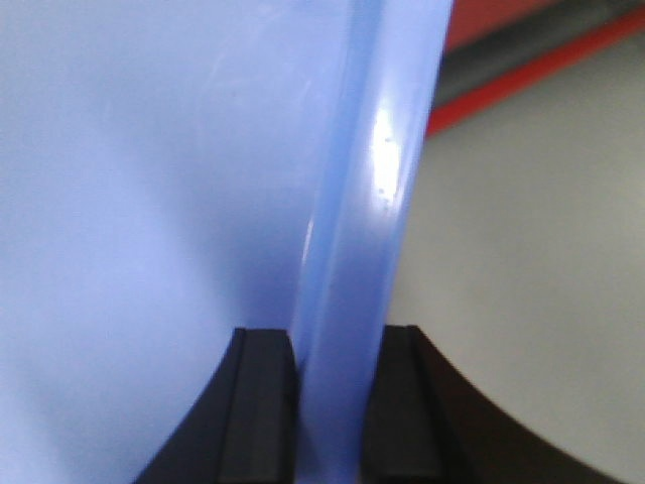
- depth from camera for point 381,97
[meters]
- Approximately 0.109 m.
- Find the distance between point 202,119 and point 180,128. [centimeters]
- Approximately 0.7 cm.
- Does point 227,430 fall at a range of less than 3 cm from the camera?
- No.
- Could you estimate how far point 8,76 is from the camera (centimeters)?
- Approximately 14.7 cm.
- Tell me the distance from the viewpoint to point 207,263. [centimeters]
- Approximately 15.3 cm.
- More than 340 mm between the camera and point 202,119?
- No.
